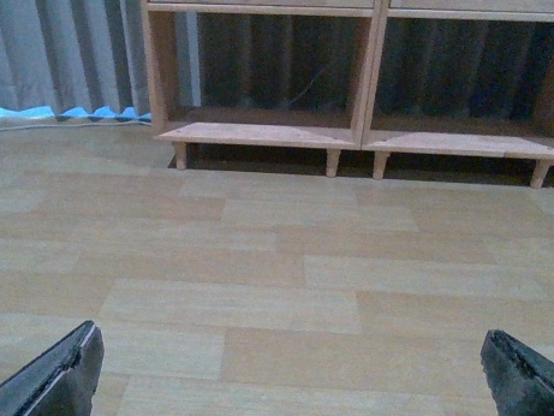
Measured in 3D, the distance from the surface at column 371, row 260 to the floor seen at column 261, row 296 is 283 mm.
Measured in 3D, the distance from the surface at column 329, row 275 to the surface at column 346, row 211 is 311 mm.
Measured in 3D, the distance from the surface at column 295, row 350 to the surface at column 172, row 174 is 789 mm.
